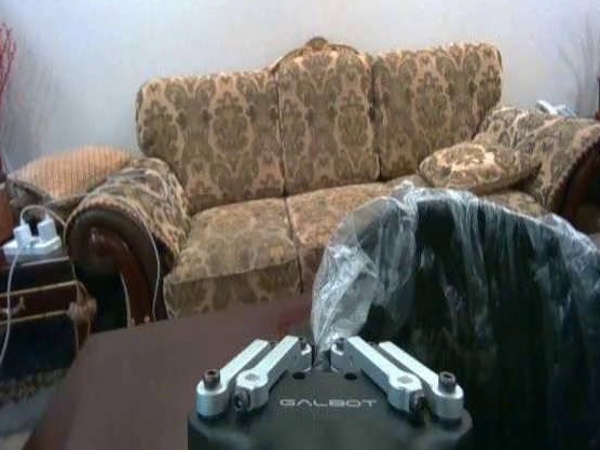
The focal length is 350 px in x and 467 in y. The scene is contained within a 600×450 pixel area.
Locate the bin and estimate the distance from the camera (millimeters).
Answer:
[510, 309], 265 millimeters

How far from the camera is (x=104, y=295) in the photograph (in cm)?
139.8

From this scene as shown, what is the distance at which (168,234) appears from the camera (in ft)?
4.716

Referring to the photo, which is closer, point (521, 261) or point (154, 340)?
point (521, 261)

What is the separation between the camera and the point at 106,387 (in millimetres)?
784

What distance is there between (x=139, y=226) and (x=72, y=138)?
108.1 cm

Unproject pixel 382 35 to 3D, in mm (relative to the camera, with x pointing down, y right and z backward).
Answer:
(-877, 506, -2131)

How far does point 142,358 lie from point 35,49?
5.807 feet

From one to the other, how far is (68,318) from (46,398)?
283 millimetres

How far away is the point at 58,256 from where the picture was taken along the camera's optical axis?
1.379 meters

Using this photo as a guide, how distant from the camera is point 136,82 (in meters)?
1.993

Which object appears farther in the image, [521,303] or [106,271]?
[106,271]

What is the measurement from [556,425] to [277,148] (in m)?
1.702

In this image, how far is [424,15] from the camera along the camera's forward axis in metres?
2.137

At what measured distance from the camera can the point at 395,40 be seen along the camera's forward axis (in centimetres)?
214.8

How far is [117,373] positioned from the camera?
0.820m

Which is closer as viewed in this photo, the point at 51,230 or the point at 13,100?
the point at 51,230

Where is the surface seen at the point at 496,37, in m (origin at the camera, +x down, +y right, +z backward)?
(-0.904, 1.262, -2.219)
